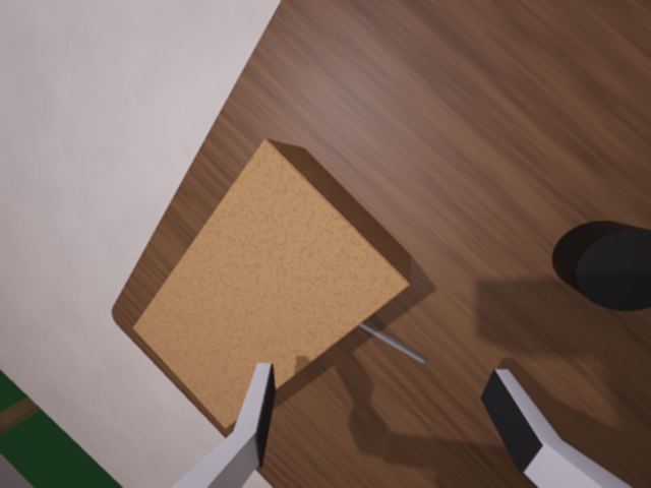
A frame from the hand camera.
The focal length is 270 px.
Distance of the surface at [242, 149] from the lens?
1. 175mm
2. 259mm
1
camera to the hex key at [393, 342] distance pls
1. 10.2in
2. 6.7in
2
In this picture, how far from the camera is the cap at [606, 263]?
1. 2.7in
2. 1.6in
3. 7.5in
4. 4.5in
4
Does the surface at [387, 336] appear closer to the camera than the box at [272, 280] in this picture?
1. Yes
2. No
2
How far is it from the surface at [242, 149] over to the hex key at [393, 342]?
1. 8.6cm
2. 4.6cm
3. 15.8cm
3
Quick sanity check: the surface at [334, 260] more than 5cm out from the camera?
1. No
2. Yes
2
